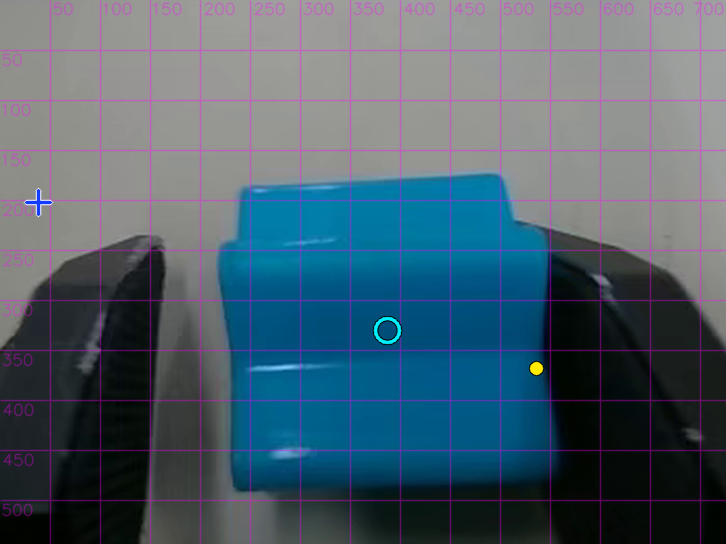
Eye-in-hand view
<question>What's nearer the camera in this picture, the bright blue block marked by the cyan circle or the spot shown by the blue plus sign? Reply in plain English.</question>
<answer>The bright blue block marked by the cyan circle sits closer.</answer>
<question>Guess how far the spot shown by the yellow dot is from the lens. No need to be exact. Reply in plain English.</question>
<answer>The spot shown by the yellow dot sits about 86 millimeters away.</answer>
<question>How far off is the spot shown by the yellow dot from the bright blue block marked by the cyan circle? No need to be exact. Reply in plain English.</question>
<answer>It comes to 15 millimeters.</answer>
